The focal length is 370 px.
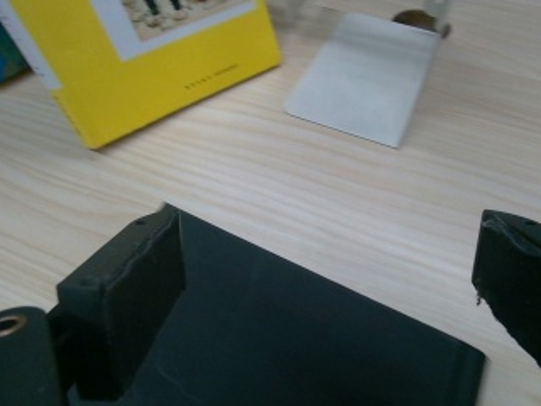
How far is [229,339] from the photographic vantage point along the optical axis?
15.7cm

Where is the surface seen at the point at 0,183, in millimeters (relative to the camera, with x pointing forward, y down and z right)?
(235, -12, -164)

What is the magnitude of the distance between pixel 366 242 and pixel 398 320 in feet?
0.193

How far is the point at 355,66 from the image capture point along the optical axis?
10.79 inches

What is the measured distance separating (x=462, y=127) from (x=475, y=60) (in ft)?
0.255

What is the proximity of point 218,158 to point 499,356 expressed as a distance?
0.184 m

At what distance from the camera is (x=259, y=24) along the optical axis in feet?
0.877

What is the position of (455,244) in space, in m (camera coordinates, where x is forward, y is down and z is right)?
(0.190, 0.022, 0.100)

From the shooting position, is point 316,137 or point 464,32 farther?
point 464,32

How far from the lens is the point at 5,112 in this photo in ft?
0.888

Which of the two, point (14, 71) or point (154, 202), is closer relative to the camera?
point (154, 202)

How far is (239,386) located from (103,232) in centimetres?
11.7

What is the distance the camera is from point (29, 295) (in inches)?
7.63

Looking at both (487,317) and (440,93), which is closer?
(487,317)

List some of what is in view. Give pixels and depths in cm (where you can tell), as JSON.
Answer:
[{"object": "yellow book", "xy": [151, 68], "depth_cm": 23.6}, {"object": "black book", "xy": [278, 337]}]

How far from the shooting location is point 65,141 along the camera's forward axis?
25.1 centimetres

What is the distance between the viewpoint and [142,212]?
217 mm

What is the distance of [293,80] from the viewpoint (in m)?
0.270
